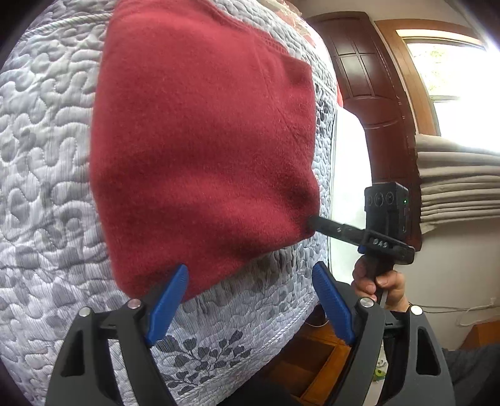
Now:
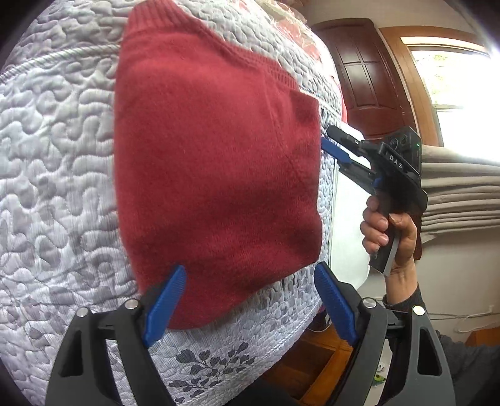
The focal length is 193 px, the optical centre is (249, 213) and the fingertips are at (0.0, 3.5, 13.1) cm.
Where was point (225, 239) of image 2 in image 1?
[211, 186]
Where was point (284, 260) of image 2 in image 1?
[280, 225]
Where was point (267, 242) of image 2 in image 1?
[260, 200]
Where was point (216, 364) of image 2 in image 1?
[205, 356]
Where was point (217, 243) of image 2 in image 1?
[200, 188]
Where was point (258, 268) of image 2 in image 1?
[251, 229]
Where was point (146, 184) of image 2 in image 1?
[125, 116]
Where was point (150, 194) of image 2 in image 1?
[127, 127]
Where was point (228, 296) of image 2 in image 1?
[215, 262]
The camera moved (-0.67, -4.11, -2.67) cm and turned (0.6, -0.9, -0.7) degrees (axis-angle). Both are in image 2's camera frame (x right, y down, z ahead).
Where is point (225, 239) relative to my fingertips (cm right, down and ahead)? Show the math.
Match in image 1: (211, 186)
Lens distortion: small
Without the rotation = (211, 186) rotated by (-0.6, 0.9, 0.7) degrees = (215, 188)
Disparity in y = 188 - 239 = -51 px
Pixels from centre = 188 - 213 = -25 px
Depth = (focal length * move down - pixels from centre * move ahead) / disparity = (193 * (-4.11) - (-25) * (-2.67)) / (-51) = (-793.23 - 66.75) / (-51) = -859.98 / (-51) = 16.9 cm
Right of the camera = (x - centre x) * depth / focal length = (225 - 249) * 16.9 / 193 = -2.1 cm
Down from the camera = (y - centre y) * depth / focal length = (239 - 213) * 16.9 / 193 = 2.3 cm
From the fingertips = (right, down, depth) - fingertips = (-2.1, 2.3, 16.9) - (0.0, 3.5, 13.1) = (-2.1, -1.2, 3.8) cm
Between the fingers? no
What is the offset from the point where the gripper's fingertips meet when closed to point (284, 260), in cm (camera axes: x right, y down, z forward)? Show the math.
Match in image 1: (280, 225)
Lens distortion: small
Without the rotation = (280, 225) rotated by (-0.6, 0.9, 0.7) degrees = (283, 227)
Disparity in y = 227 - 260 = -33 px
Pixels from centre = 227 - 213 = 14 px
Depth = (focal length * move down - pixels from centre * move ahead) / disparity = (193 * (-4.11) - 14 * (-2.67)) / (-33) = (-793.23 - (-37.38)) / (-33) = -755.85 / (-33) = 22.9 cm
Right of the camera: about 4.3 cm
Down from the camera: about 5.8 cm
From the fingertips = (right, down, depth) - fingertips = (4.3, 5.8, 22.9) - (0.0, 3.5, 13.1) = (4.3, 2.3, 9.8) cm
Between the fingers? no
